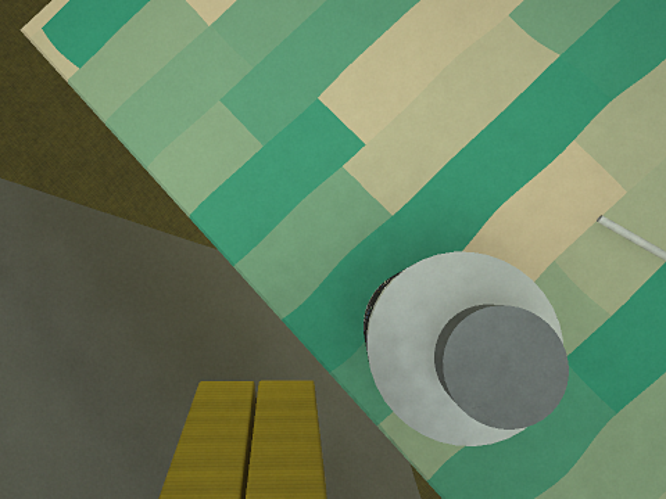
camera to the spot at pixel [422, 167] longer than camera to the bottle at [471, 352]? yes
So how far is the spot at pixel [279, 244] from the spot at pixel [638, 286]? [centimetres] roughly 19.7cm
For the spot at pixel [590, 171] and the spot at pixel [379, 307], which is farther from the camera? the spot at pixel [590, 171]
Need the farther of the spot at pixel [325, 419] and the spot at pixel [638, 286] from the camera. the spot at pixel [325, 419]
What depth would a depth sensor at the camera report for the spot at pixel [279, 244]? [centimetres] roughly 27.0cm
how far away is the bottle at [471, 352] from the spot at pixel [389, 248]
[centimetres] roughly 15.2cm
